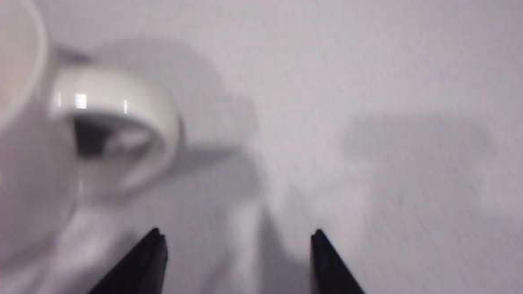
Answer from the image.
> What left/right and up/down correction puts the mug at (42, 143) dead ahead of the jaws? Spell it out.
Left six centimetres, up one centimetre
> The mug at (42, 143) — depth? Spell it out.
Twelve centimetres
